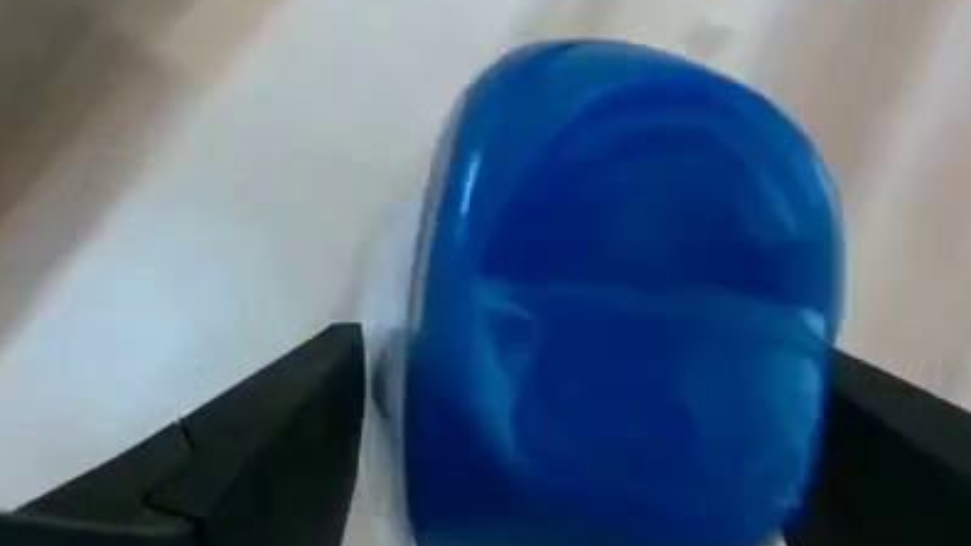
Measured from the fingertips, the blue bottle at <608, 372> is 3.8 cm away.
